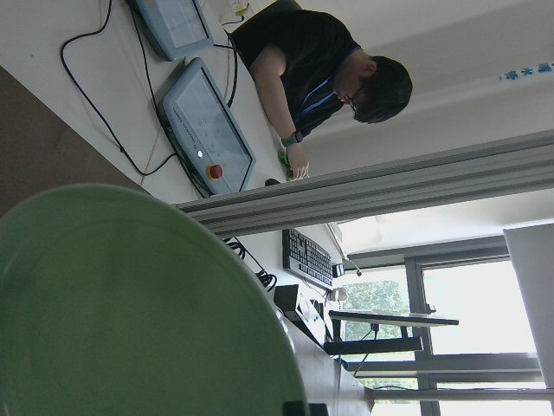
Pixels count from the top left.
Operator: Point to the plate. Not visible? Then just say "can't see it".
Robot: (131,313)
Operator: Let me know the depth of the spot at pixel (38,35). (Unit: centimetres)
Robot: 60.3 centimeters
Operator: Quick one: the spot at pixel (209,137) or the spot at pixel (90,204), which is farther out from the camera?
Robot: the spot at pixel (209,137)
